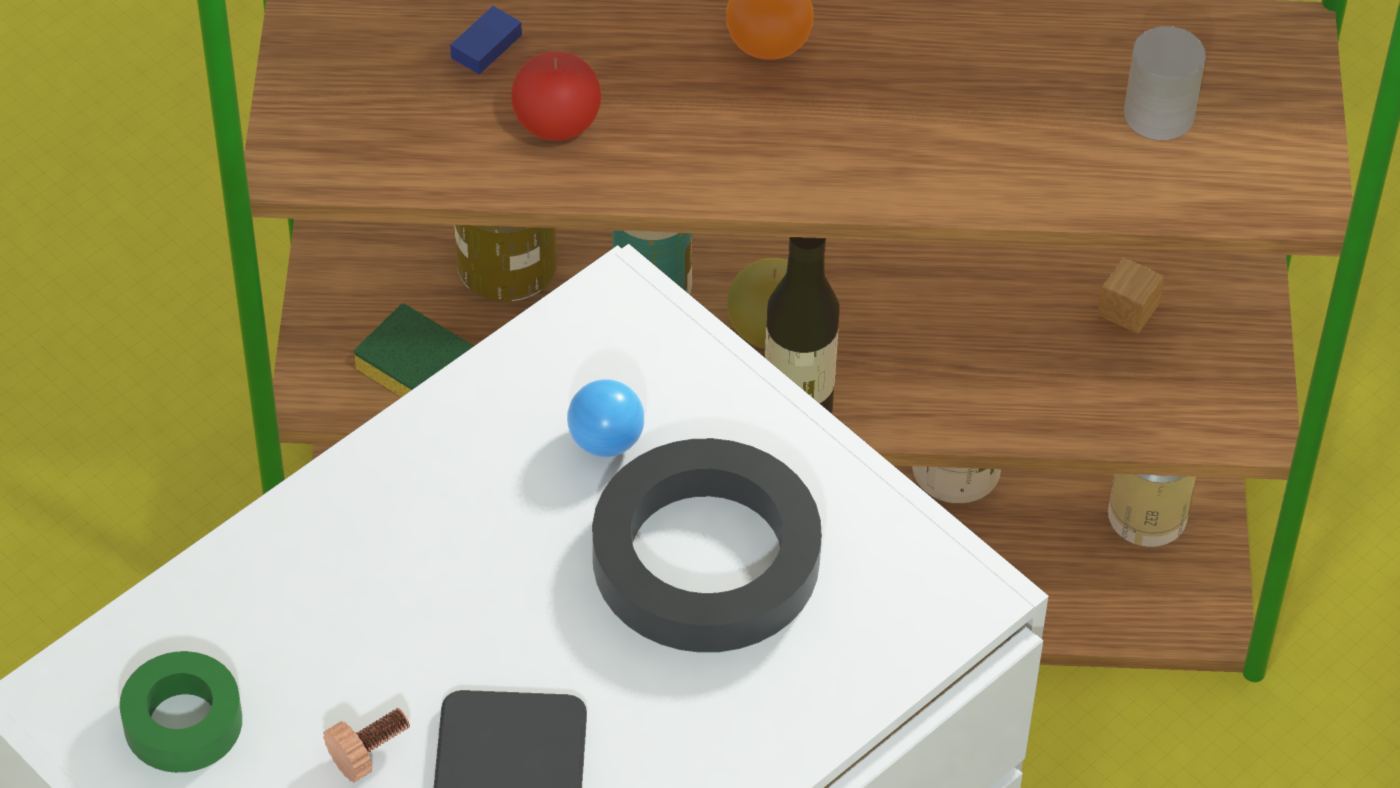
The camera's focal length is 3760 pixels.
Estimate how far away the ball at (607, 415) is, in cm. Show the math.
Physical size ~ 3.9 cm
Edges: (578, 445), (632, 391)
Size in the image = sqrt((632 - 578)**2 + (445 - 391)**2) = 76 px
Distance from the camera = focal length * physical size / size in the image = 3760 * 3.9 / 76 = 192.9 cm
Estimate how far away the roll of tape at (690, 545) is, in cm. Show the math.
Physical size ~ 11.3 cm
Edges: (592, 545), (820, 545)
Size in the image = 820 - 592 = 228 px
Distance from the camera = focal length * physical size / size in the image = 3760 * 11.3 / 228 = 186.4 cm
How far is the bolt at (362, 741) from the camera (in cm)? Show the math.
Physical size ~ 4.1 cm
Edges: (333, 760), (405, 716)
Size in the image = sqrt((405 - 333)**2 + (760 - 716)**2) = 84 px
Distance from the camera = focal length * physical size / size in the image = 3760 * 4.1 / 84 = 183.5 cm
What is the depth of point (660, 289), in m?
1.995
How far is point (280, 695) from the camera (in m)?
1.836
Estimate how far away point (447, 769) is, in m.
1.802
